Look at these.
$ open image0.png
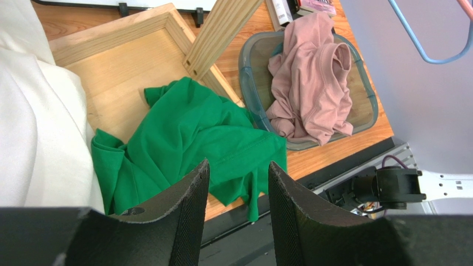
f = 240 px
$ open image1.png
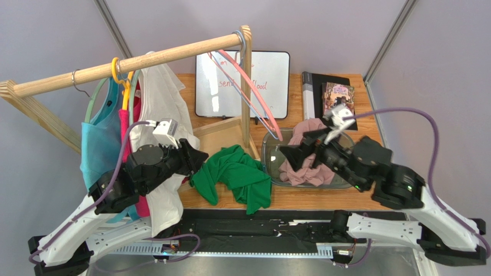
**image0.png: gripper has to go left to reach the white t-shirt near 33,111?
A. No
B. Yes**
B.

